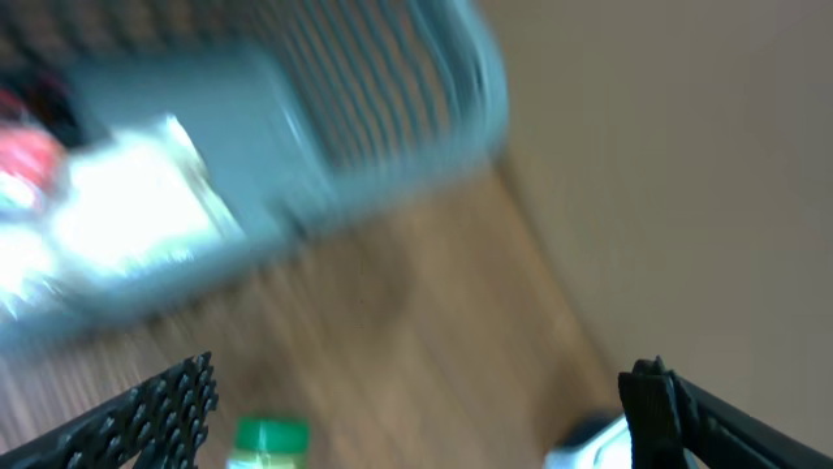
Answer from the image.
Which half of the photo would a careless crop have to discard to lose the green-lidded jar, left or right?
Left
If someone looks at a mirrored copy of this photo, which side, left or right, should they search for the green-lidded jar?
Right
